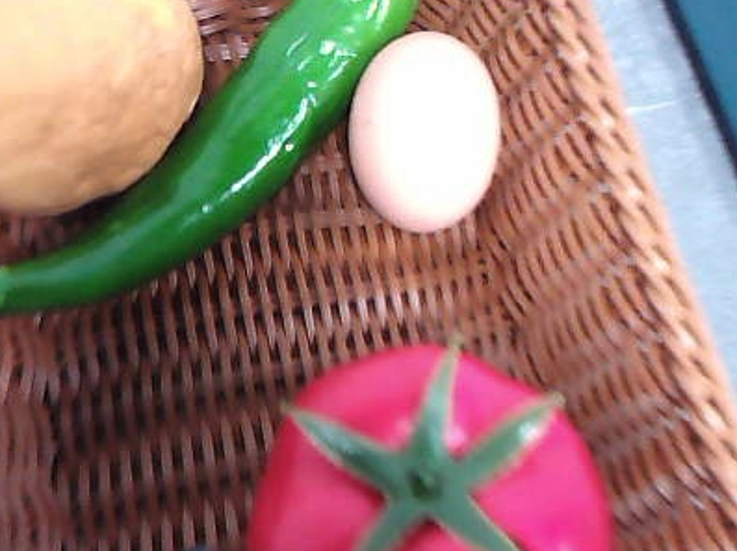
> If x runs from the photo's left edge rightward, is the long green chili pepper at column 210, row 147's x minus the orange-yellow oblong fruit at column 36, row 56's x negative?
No
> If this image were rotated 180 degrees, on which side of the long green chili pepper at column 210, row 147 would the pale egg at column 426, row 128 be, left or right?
Left
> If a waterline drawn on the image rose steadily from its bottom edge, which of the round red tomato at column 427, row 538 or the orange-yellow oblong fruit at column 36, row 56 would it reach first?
The round red tomato
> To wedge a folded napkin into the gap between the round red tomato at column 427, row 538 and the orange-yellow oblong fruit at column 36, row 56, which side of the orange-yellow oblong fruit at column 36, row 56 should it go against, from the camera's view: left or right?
Right
